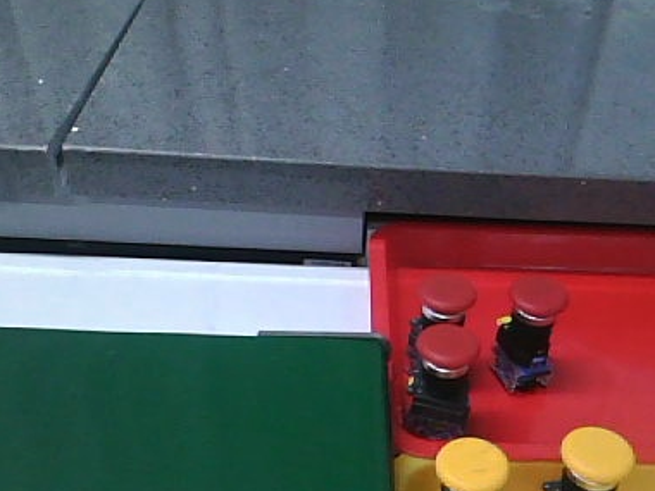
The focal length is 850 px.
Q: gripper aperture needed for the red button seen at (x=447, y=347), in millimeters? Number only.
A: 36
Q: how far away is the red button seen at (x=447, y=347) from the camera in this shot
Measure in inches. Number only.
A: 19.5
